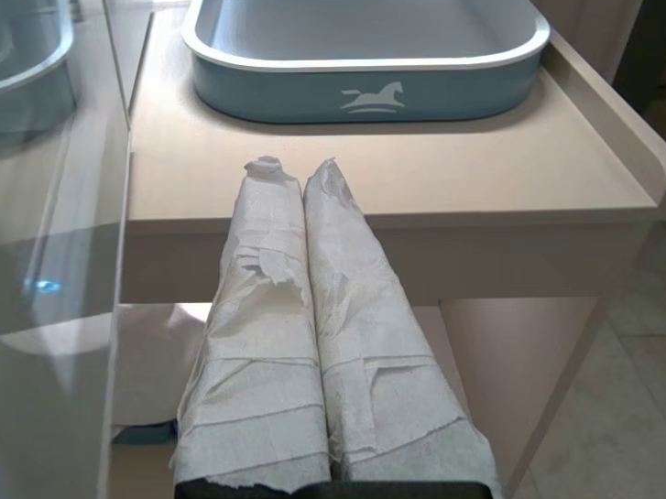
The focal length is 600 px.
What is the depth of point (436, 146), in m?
0.509
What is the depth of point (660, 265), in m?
1.557
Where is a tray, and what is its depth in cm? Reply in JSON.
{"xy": [345, 36], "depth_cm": 69.8}
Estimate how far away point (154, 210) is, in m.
0.458
